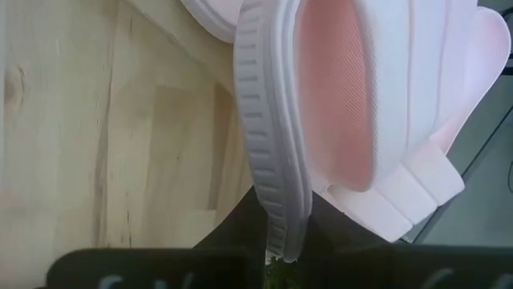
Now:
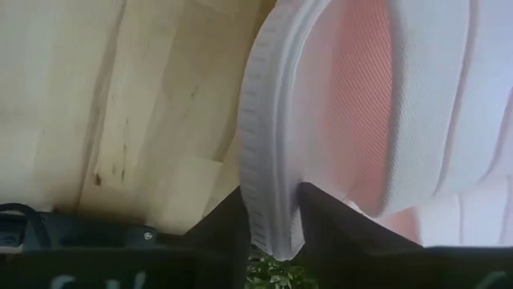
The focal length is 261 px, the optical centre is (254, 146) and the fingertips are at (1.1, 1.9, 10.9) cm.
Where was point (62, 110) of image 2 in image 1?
[71, 195]
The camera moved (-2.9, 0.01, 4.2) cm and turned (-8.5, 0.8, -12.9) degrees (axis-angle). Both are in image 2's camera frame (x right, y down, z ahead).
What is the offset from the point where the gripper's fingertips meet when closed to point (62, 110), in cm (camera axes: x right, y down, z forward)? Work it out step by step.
Match in image 1: (71, 195)
Lens distortion: small
Corrected for the turn = (71, 195) rotated by (8.5, -0.8, 12.9) degrees = (64, 114)
Shift in y = 114 − 110 = 4 px, too small to triangulate
Depth by eye ≈ 24.4 cm
Right of the camera ≈ -18.2 cm
Down from the camera ≈ -3.4 cm
Offset = (right, down, depth) − fingertips = (-18.2, -3.4, 24.4) − (1.1, 1.9, 10.9) = (-19.3, -5.3, 13.5) cm
Between the fingers? no
